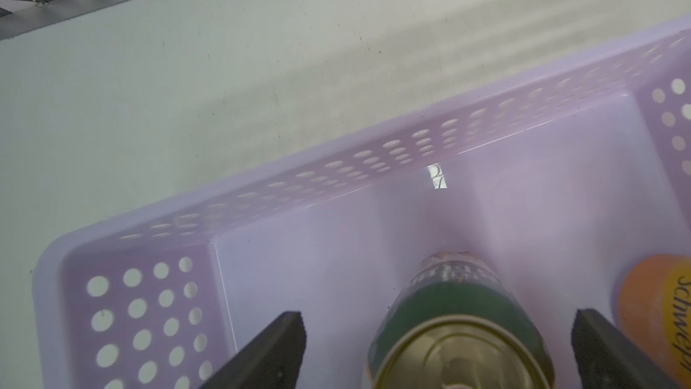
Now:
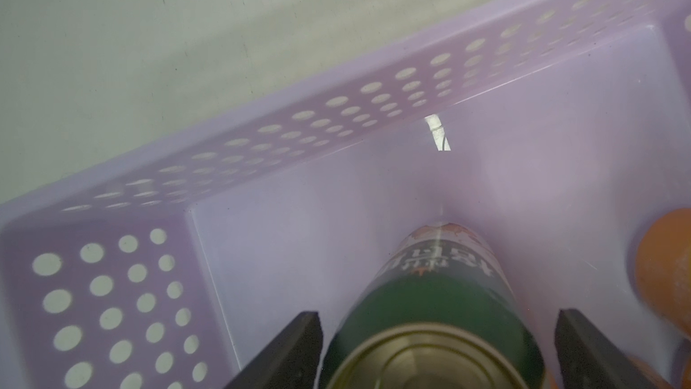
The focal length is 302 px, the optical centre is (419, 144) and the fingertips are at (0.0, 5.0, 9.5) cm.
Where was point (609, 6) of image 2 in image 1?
[588, 83]
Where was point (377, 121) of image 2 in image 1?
[390, 167]
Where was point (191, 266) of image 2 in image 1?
[210, 293]
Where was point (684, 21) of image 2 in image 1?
[652, 94]
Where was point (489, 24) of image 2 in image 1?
[489, 99]
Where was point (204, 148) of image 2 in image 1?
[250, 189]
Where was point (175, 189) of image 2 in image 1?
[211, 222]
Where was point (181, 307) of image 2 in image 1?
[198, 333]
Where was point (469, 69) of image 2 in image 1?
[472, 129]
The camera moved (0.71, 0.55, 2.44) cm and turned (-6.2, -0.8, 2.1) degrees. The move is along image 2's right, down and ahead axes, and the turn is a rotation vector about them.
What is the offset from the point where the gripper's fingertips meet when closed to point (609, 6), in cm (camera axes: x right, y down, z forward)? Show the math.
Same point in image 1: (588, 83)
Lens distortion: small, but non-square pixels can throw off triangulation
Depth ≈ 13.1 cm
Right of the camera ≈ 8.2 cm
Down from the camera ≈ -5.6 cm
From the fingertips = (right, down, depth) - fingertips = (8.2, -5.6, 13.1) - (0.0, 5.0, 9.5) = (8.2, -10.6, 3.6) cm
Would the fingertips close on that exact spot? no
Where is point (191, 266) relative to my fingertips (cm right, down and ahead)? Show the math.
Same point in image 1: (210, 293)
Lens distortion: small
Without the rotation = (210, 293) rotated by (6.2, 0.8, -2.1) degrees = (230, 260)
Disparity in x = 230 - 191 = 39 px
Pixels from centre = 230 - 419 = -189 px
Depth = (focal length * move right - pixels from centre * move ahead) / disparity = (302 * 0.71 - (-189) * 2.44) / 39 = (214.42 - (-461.16)) / 39 = 675.58 / 39 = 17.3 cm
Right of the camera ≈ -13.2 cm
Down from the camera ≈ 6.6 cm
From the fingertips = (right, down, depth) - fingertips = (-13.2, 6.6, 17.3) - (0.0, 5.0, 9.5) = (-13.2, 1.6, 7.8) cm
Would the fingertips close on that exact spot? no
